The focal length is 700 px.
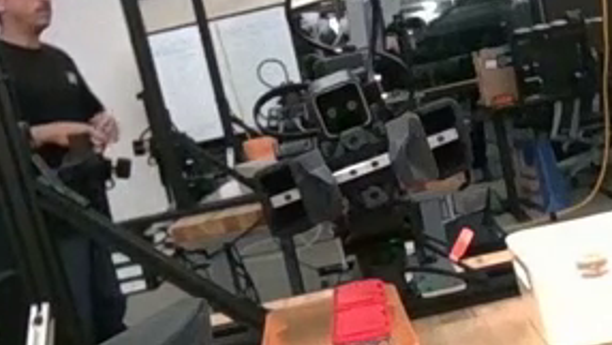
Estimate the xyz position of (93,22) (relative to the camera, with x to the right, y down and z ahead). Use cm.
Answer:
(-93.1, -65.9, 326.2)

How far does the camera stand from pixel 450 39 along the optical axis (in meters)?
4.26

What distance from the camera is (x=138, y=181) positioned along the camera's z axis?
2313 millimetres

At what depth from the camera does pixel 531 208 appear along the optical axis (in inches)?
152.14

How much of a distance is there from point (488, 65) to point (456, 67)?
549 mm

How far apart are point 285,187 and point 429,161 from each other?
12.5 centimetres

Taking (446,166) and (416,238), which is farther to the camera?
(416,238)

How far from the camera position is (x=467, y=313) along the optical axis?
2.417 ft

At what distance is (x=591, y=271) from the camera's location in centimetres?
63.5

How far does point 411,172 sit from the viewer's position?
0.57 meters

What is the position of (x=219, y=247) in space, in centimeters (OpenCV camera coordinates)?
(-22.2, 19.8, 186.3)

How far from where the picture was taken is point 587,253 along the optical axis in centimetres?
68.5

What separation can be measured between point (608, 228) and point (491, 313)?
0.496 feet

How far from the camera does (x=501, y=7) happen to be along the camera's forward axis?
4238 millimetres

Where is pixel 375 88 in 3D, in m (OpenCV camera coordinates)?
(0.062, -0.072, 0.614)

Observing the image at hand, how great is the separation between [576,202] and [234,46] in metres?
2.14

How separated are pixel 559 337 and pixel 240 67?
356.6 cm

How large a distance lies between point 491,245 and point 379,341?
1.224 ft

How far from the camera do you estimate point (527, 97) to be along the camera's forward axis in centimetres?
367.3
